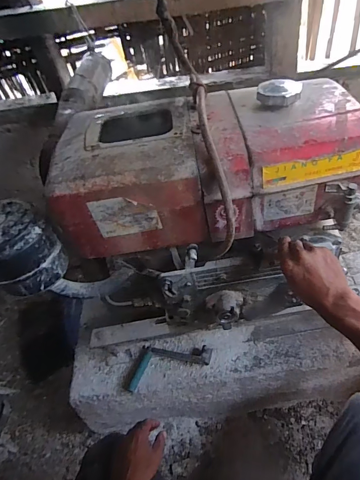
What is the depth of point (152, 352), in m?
0.780
